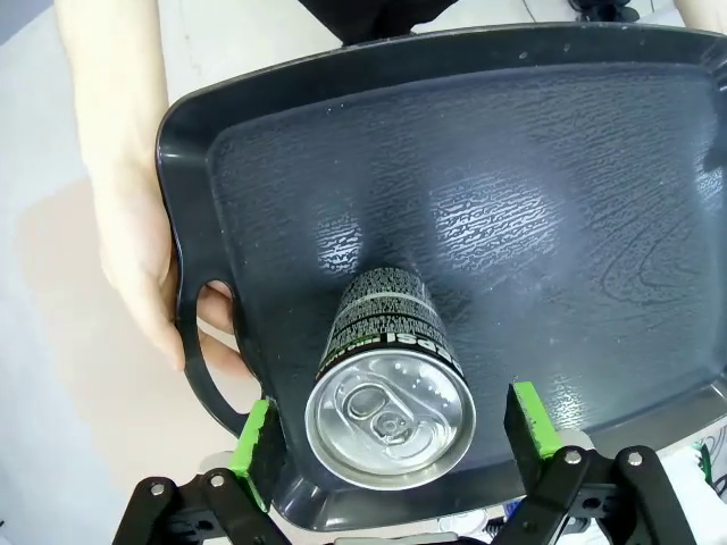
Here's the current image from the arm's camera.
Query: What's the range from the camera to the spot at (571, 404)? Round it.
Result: 24 centimetres
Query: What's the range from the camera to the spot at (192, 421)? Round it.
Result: 49 centimetres
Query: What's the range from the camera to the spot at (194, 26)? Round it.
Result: 115 centimetres
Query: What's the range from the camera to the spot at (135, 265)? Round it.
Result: 19 centimetres
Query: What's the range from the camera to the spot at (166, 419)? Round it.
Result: 49 centimetres
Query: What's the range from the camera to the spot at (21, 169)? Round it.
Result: 42 centimetres
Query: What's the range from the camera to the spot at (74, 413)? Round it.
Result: 51 centimetres
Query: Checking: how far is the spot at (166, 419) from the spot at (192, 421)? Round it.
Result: 4 centimetres
